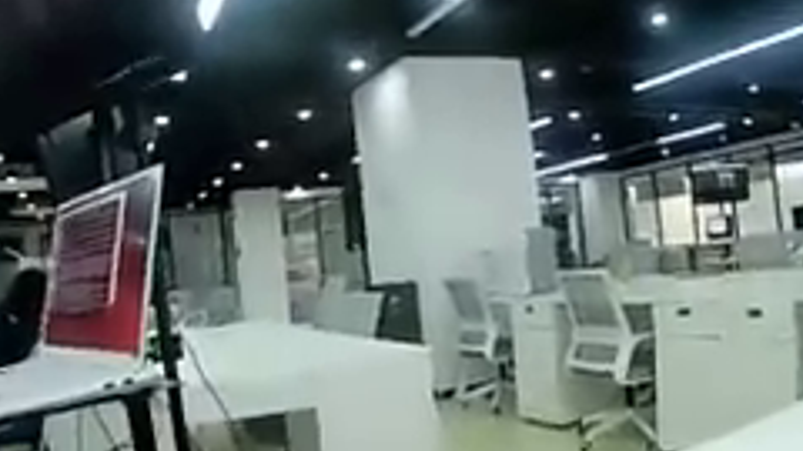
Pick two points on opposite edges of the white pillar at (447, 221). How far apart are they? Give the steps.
Actual size: about 122.5 cm
Edge pixels: (365, 230), (538, 212)
Size in the image = sqrt((538 - 365)^2 + (230 - 212)^2) = 174 px
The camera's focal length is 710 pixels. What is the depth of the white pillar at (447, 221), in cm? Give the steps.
Distance from the camera = focal length * actual size / size in the image = 710 * 122.5 / 174 = 499.9 cm
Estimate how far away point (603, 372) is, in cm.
317.4
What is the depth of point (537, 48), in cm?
521.7
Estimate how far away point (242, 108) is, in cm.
536.0
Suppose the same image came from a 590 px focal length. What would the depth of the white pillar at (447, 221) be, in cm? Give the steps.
Distance from the camera = focal length * actual size / size in the image = 590 * 122.5 / 174 = 415.4 cm
